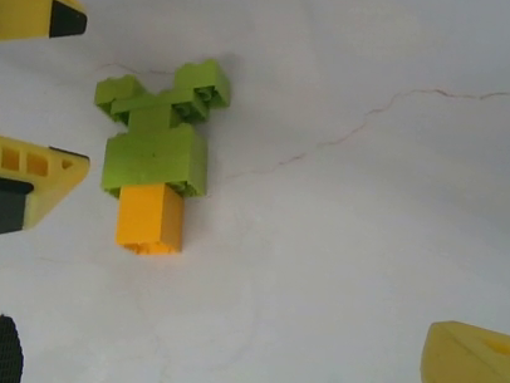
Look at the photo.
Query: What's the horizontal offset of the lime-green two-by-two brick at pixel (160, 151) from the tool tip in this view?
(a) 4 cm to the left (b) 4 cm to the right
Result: a
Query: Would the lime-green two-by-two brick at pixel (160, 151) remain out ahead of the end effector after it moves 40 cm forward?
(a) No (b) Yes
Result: a
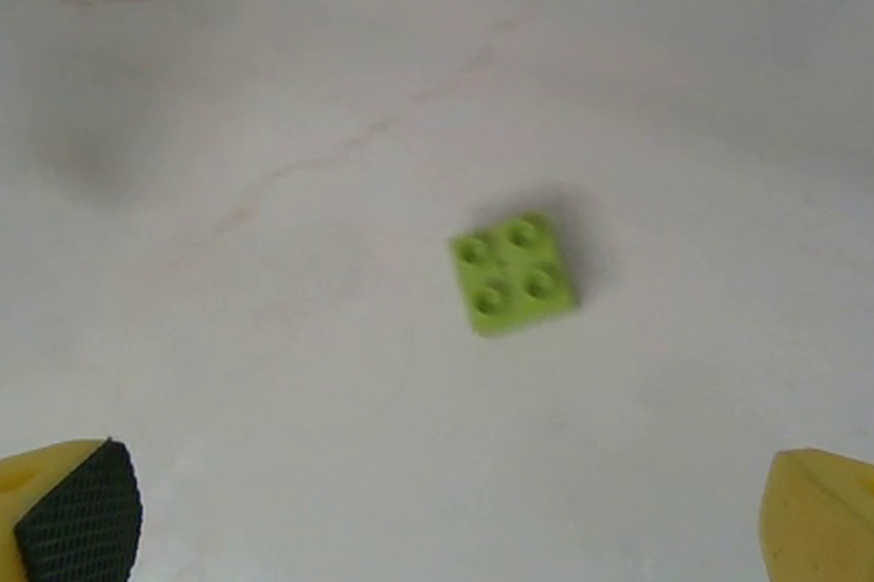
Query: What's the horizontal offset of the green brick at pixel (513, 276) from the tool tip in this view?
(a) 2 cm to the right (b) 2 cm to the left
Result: a
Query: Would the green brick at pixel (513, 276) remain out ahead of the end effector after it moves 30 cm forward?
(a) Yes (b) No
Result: b
